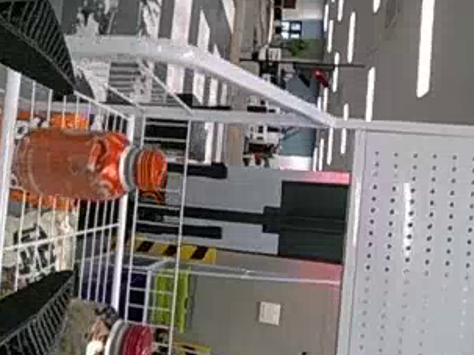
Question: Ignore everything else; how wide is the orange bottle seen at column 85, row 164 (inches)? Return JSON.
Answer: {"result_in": 2.3}

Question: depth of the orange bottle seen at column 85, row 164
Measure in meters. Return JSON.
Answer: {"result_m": 0.289}

